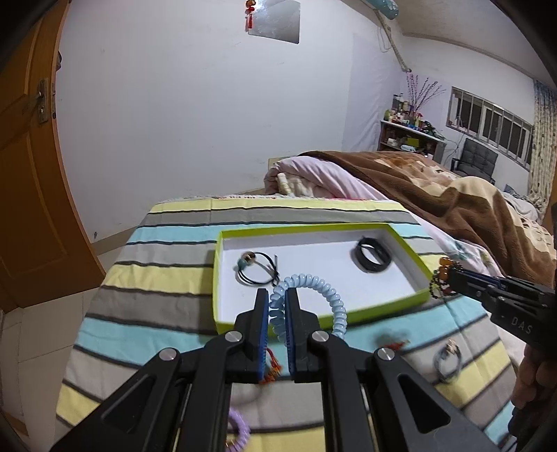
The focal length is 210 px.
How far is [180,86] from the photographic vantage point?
32.83 inches

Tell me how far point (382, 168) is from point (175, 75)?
3.600 feet

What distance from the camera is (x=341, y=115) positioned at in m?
1.57

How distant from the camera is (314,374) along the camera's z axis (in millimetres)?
63

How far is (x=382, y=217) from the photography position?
40.8cm

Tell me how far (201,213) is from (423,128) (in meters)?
2.45

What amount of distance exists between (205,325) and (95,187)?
1167 mm

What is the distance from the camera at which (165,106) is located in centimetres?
85.5

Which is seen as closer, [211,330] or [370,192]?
[211,330]

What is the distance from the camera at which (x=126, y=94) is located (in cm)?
68.9

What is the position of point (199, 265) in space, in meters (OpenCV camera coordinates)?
(-0.103, 0.037, 0.278)

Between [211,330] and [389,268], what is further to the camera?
[389,268]

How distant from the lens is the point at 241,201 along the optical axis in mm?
432

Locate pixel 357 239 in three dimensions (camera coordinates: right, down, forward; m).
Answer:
(0.136, 0.002, 0.339)

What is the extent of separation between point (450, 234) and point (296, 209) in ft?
1.55

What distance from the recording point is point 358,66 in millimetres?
1359

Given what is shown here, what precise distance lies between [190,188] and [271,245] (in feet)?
3.51

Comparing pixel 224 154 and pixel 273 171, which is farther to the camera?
pixel 224 154

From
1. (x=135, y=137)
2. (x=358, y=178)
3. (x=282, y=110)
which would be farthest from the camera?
(x=282, y=110)

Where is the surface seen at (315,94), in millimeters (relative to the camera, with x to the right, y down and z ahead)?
(300, -1084, 1316)

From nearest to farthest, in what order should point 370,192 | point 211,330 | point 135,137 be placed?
point 211,330 → point 370,192 → point 135,137

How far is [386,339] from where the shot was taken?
0.20 metres

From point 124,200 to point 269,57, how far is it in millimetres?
1228
